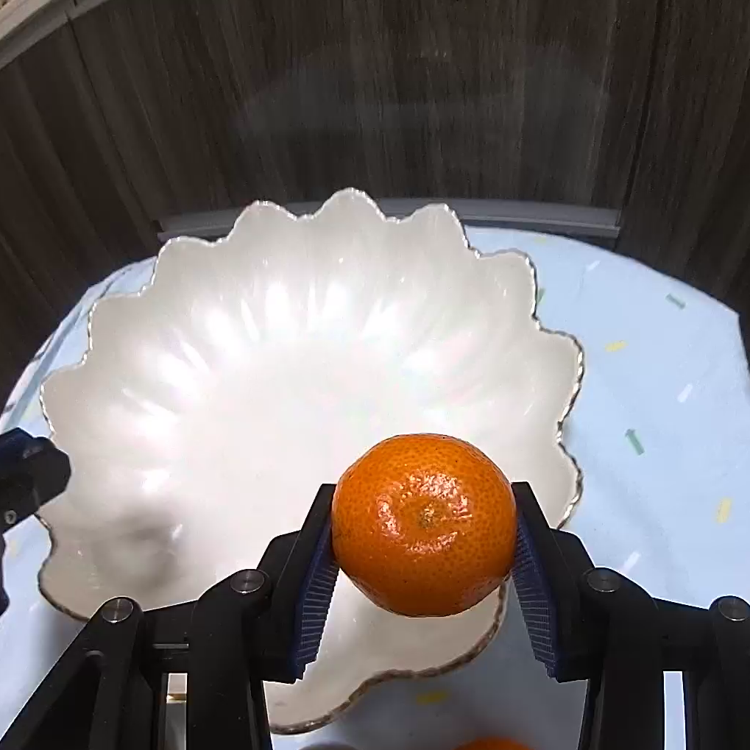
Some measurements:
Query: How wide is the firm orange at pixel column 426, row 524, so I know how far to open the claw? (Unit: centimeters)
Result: It's about 4.2 centimeters across.
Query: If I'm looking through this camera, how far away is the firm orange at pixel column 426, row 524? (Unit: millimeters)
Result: The camera is 93 millimeters from the firm orange at pixel column 426, row 524.
